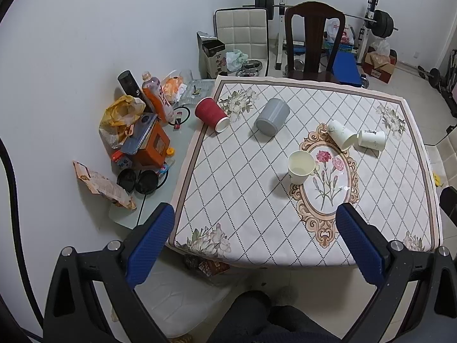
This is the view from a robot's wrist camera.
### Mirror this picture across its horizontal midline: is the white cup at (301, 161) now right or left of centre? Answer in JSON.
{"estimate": "right"}

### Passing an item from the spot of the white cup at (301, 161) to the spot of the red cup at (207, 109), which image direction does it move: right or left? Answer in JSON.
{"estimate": "left"}

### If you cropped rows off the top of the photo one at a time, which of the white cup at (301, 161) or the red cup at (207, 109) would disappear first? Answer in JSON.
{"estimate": "the red cup"}

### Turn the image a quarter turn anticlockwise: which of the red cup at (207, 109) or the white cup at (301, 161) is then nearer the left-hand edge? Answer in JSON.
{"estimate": "the red cup"}

